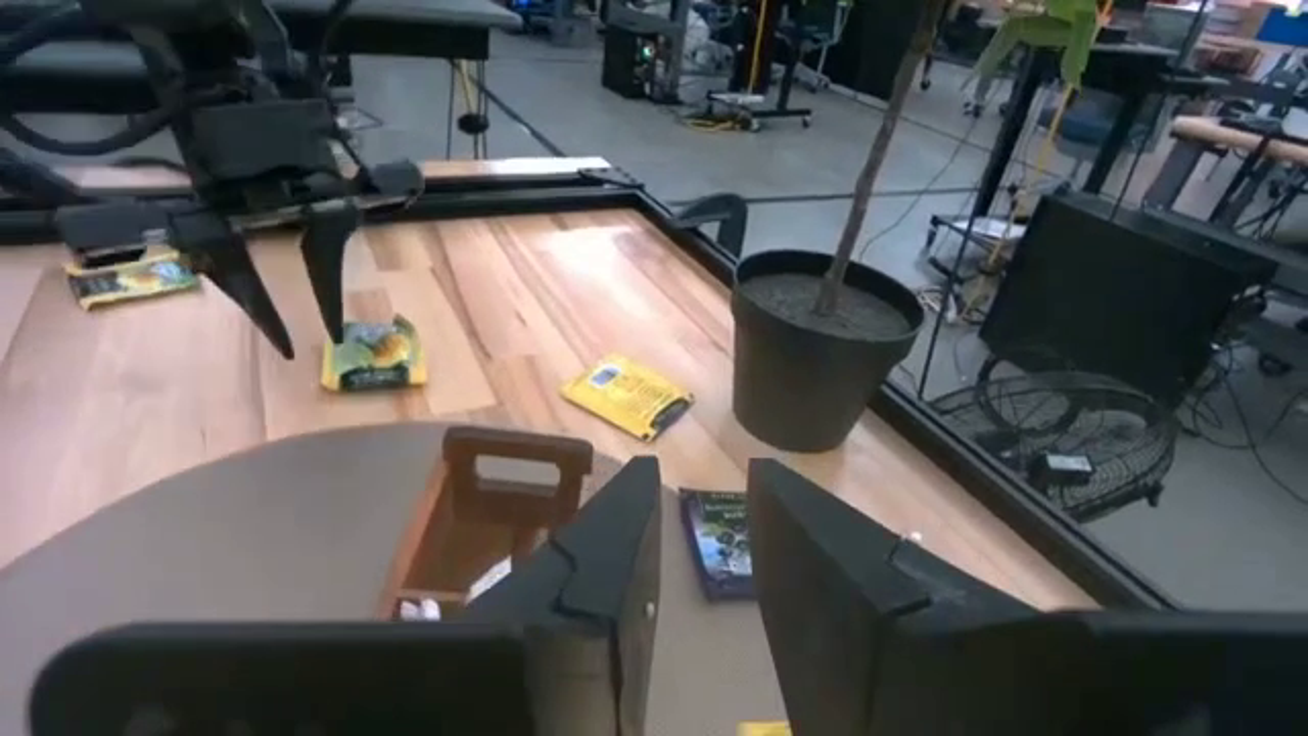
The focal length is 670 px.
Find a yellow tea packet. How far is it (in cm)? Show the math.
Location: (620, 389)
Edges: (587, 373), (675, 420)
Size in the image = √((675 - 587)² + (420 - 373)²) = 100 px
True size ≈ 7.1 cm
Distance from the camera = focal length × true size / size in the image = 670 × 7.1 / 100 = 47.6 cm
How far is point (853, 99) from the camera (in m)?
5.704
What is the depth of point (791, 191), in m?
3.551
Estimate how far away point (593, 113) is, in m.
4.421
